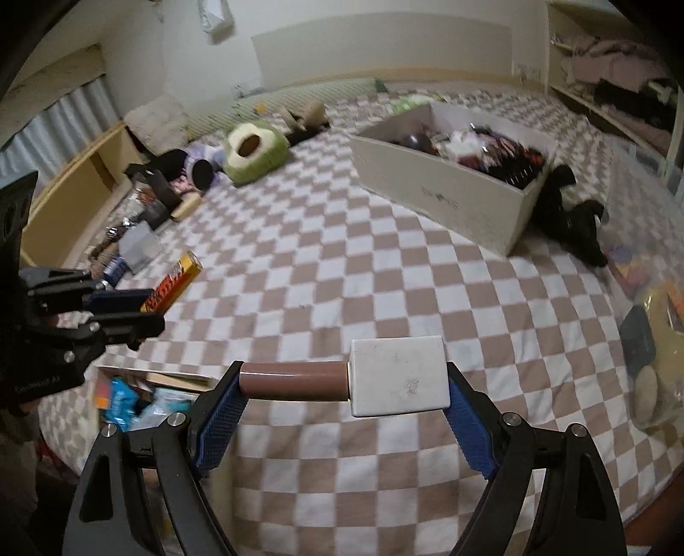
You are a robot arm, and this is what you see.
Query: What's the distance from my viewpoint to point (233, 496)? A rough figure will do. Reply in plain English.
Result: The distance from the camera to point (233, 496) is 8 inches.
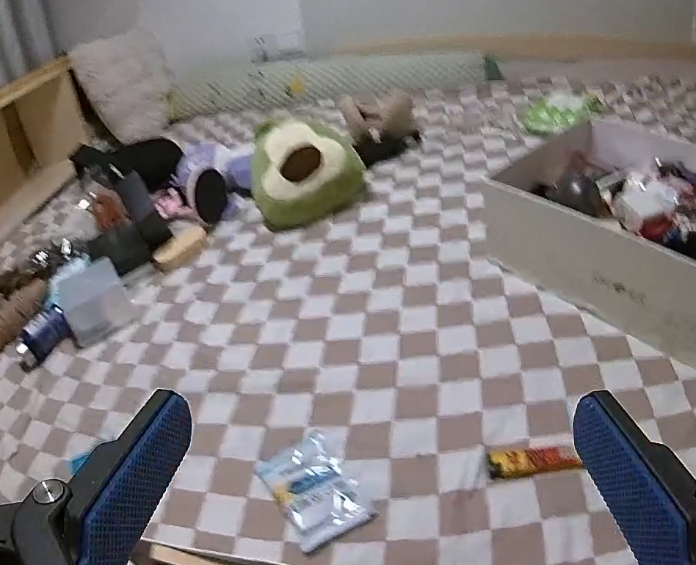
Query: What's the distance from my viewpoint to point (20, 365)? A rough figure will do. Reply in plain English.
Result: The distance from the camera to point (20, 365) is 21 inches.
